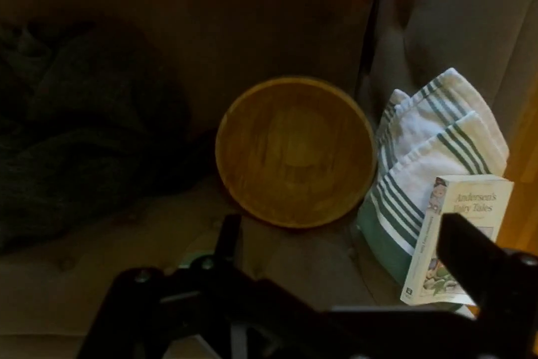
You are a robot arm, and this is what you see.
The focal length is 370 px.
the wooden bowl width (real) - 273 millimetres
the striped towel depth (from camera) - 498 millimetres
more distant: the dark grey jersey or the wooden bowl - the wooden bowl
